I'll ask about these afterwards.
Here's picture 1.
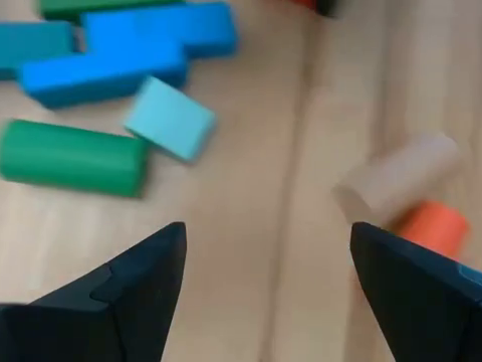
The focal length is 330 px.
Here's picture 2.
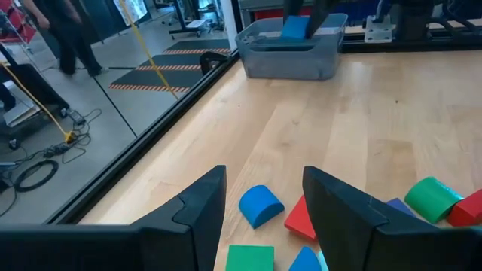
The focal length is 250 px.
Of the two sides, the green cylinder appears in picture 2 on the right.
